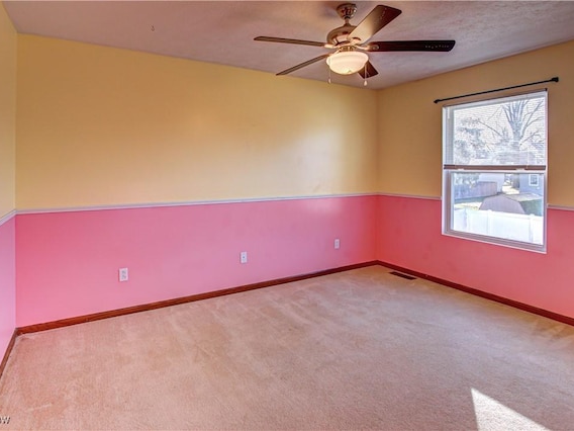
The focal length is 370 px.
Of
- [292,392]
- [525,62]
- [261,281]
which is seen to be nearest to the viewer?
[292,392]

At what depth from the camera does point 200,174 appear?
3.63m

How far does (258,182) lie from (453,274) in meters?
2.36

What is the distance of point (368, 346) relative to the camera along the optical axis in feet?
8.93

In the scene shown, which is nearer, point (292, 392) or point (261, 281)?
point (292, 392)

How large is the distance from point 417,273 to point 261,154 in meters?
2.36

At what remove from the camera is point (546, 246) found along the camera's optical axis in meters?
3.31

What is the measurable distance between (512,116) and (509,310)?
1.78 m

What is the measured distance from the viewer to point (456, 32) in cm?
282

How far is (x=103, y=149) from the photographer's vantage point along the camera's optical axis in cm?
310

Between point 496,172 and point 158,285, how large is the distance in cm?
344

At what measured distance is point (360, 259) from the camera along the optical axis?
4923mm

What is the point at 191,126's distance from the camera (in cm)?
352

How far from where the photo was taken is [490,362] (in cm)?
251

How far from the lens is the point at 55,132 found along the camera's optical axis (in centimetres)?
289

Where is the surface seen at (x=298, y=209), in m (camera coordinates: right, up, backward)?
(0.13, 0.06, -4.33)

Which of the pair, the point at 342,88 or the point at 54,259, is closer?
the point at 54,259

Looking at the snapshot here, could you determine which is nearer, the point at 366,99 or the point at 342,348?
the point at 342,348

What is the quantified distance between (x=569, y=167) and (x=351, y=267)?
2.49m

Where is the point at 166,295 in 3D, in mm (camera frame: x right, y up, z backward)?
(-1160, -771, -3516)

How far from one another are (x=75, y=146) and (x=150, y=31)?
110 centimetres

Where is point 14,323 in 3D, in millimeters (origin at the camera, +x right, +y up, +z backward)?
(-2098, -829, -2790)

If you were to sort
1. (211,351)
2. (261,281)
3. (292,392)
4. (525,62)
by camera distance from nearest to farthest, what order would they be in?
1. (292,392)
2. (211,351)
3. (525,62)
4. (261,281)
